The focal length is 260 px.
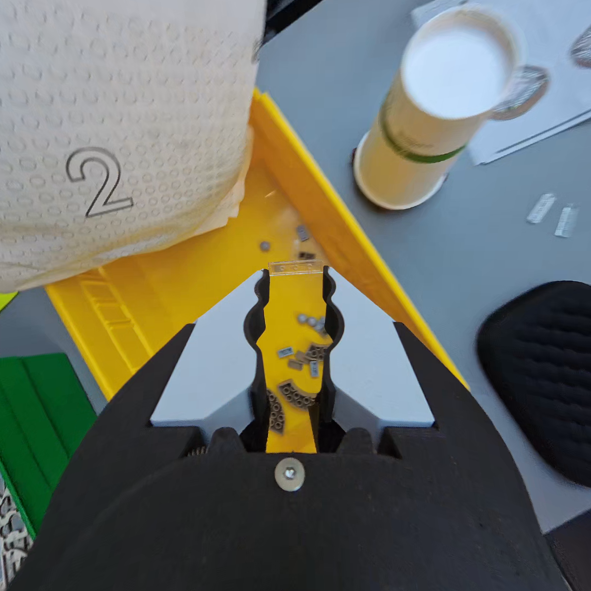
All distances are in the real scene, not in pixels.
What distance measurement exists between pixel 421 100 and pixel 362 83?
0.559ft

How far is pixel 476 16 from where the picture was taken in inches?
5.60

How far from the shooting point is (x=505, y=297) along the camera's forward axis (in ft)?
0.840

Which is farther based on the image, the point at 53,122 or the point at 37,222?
the point at 37,222

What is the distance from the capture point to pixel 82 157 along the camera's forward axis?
5.29 inches

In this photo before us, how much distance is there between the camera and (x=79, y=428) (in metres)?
0.281

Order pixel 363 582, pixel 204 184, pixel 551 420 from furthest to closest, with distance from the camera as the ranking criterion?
pixel 551 420
pixel 204 184
pixel 363 582

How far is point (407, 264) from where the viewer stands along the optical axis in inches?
10.52

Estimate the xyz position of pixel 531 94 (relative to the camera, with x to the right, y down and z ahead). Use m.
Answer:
(0.235, -0.200, 0.254)

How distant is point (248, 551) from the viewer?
0.136ft

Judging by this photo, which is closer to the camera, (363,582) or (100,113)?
(363,582)

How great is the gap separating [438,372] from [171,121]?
0.610 ft

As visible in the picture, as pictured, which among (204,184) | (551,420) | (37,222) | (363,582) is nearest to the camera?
(363,582)

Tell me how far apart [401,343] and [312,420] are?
0.208 metres

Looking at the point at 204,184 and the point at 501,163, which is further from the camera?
the point at 501,163

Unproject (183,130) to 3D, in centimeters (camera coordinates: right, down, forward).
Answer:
(-7.0, -10.3, 16.2)

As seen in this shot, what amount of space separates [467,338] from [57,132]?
13.30 inches

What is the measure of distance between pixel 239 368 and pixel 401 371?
0.048 meters

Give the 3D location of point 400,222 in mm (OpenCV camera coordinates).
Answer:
(110, -76, 268)

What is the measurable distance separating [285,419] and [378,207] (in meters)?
0.244

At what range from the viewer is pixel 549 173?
0.829 ft

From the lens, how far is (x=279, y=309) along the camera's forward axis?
276mm

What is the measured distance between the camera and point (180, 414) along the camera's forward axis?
0.065 metres
